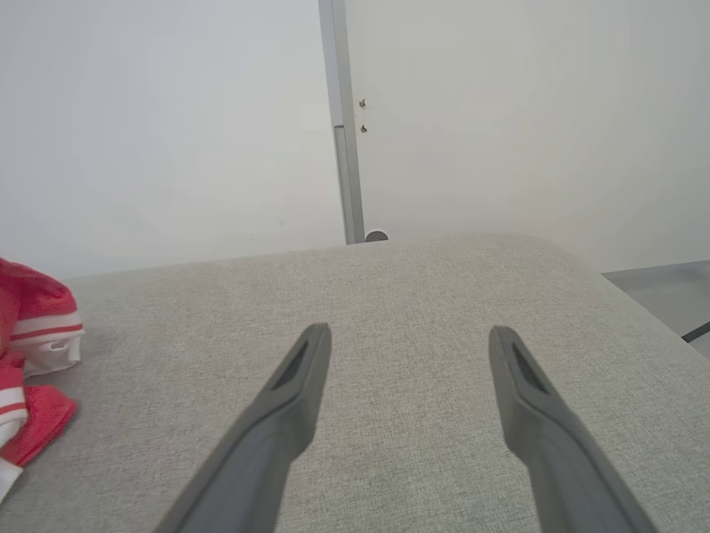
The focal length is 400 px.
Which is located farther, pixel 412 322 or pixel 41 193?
pixel 41 193

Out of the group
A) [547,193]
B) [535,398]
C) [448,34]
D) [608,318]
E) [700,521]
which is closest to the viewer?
[535,398]

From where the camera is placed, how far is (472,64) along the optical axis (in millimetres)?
620

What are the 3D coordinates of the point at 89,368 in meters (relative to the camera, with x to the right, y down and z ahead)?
(-0.181, 0.070, 0.291)

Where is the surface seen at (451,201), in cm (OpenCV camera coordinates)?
(18.2, -12.4, 75.0)

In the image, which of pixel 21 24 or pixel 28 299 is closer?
pixel 28 299

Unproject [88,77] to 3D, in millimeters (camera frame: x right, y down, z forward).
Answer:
(-335, -237, 532)

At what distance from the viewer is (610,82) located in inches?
25.67

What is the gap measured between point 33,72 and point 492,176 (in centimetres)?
68.8

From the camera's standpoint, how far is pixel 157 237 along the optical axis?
0.662m

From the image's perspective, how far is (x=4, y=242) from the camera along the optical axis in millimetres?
637

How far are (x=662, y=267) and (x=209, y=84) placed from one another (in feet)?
3.412

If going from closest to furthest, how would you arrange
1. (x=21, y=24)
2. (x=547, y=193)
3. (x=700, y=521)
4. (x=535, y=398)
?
1. (x=535, y=398)
2. (x=700, y=521)
3. (x=21, y=24)
4. (x=547, y=193)

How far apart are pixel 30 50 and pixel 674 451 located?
74.2 cm

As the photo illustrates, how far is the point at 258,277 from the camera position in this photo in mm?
392

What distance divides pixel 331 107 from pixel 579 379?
1.594 ft

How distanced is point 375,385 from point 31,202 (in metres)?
0.613

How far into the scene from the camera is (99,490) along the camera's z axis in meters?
0.213

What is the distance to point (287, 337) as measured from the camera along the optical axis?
30.6 centimetres

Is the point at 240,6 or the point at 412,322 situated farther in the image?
the point at 240,6

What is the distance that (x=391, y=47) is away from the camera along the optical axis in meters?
0.596

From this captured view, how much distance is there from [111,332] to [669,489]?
380 mm

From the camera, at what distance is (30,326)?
26.7cm
